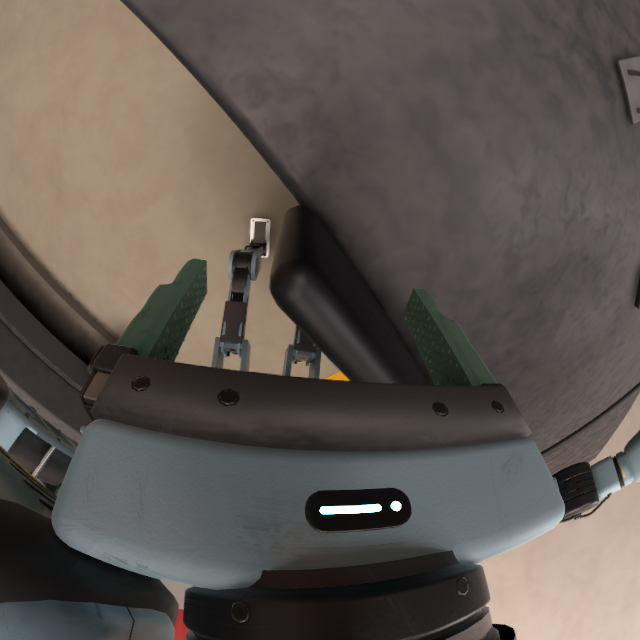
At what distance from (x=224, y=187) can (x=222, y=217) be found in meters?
0.14

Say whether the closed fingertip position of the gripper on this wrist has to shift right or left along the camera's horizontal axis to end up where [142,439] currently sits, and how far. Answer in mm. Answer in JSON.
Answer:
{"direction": "left", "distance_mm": 28}

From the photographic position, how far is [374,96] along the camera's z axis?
0.688ft

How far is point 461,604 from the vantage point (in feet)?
0.08

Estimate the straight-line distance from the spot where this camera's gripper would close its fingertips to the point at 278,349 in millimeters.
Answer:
1610

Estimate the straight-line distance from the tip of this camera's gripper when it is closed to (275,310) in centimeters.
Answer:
142.2

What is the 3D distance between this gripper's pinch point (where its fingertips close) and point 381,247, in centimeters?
18.5

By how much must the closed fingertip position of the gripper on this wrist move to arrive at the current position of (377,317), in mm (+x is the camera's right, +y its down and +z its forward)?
(65, 14, 147)

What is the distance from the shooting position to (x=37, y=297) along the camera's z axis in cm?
126.9

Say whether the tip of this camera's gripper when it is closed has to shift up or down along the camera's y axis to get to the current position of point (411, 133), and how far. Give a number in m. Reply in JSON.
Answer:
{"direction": "up", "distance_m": 0.166}

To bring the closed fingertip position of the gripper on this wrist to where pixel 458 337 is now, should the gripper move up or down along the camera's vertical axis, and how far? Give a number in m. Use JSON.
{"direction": "down", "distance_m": 0.024}

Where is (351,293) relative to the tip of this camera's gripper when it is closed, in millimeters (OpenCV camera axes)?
(31, -5, 85)

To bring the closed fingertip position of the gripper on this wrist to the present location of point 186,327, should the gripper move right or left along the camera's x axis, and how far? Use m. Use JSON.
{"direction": "left", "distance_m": 0.053}

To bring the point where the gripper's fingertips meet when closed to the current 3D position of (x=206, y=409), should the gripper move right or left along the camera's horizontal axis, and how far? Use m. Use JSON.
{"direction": "left", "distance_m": 0.019}

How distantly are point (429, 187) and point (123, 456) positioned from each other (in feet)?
1.04

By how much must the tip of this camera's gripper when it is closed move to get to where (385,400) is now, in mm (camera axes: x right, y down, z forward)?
(20, 35, -86)

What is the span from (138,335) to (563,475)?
2.028 ft

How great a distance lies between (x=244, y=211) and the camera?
3.966 feet

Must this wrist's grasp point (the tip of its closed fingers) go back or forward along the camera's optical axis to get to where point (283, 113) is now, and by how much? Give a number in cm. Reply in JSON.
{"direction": "forward", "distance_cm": 6.6}

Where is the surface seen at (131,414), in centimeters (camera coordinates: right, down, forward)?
(-3.8, 1.9, 4.8)
